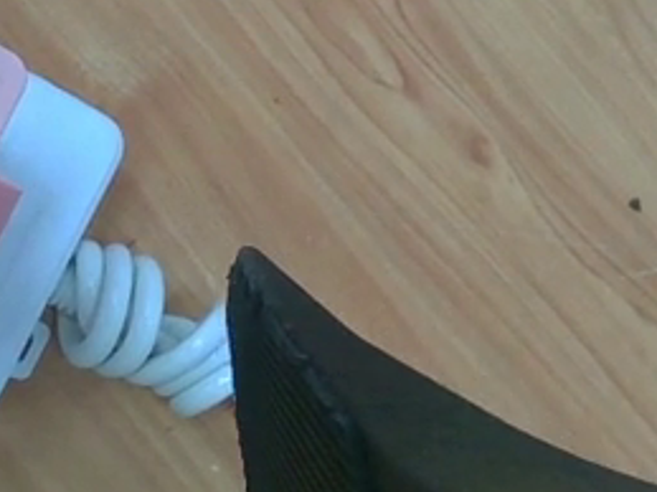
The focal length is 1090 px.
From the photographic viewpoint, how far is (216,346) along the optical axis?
264mm

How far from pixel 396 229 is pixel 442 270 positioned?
0.059 feet

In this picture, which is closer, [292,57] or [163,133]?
[163,133]

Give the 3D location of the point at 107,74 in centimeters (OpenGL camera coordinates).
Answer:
(-6.0, 4.6, -29.1)

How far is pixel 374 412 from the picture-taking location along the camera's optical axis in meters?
0.095

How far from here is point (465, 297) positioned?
0.335 meters

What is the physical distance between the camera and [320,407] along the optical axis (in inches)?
3.77

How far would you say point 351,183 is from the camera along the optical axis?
1.057 ft

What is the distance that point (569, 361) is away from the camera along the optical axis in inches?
13.73

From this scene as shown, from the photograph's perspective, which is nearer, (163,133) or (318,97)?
(163,133)

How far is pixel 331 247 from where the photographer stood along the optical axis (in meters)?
0.317

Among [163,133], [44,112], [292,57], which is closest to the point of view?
[44,112]

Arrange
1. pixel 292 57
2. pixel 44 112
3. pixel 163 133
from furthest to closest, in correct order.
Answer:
pixel 292 57 > pixel 163 133 > pixel 44 112

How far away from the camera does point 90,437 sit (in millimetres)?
279

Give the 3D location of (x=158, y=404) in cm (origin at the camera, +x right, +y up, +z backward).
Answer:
(-4.5, -4.1, -28.9)

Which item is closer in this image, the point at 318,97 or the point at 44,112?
the point at 44,112

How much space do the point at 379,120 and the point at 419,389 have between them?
235mm

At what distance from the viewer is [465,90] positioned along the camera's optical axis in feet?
1.128

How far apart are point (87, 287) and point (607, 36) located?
20.2 centimetres

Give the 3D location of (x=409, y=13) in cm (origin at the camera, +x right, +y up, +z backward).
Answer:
(2.4, 7.0, -33.8)

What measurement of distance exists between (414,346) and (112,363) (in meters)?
0.100

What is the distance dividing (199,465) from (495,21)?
0.539 ft

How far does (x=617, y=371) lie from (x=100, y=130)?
192 mm
